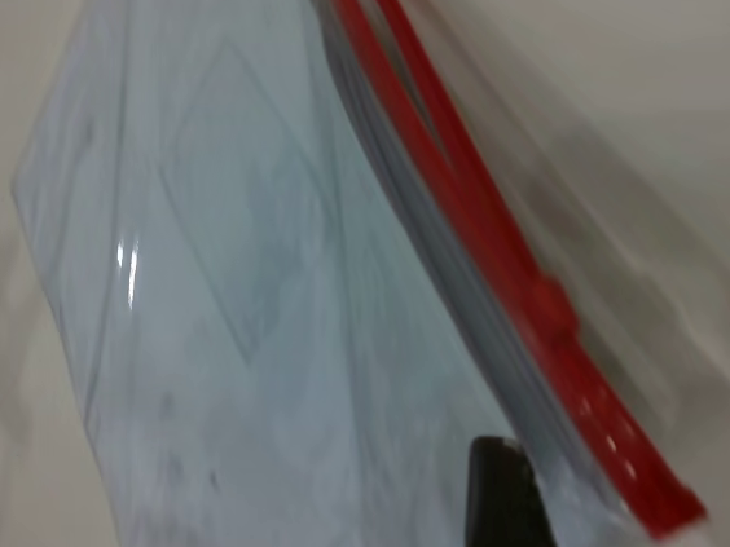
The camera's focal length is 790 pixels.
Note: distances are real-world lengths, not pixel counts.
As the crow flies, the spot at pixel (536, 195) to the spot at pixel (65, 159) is 10.3 in.
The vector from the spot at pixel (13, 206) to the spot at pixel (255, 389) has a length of 8.9 in.
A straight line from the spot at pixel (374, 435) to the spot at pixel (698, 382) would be 3.7 in long.
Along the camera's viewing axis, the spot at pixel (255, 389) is 10.4 in out.
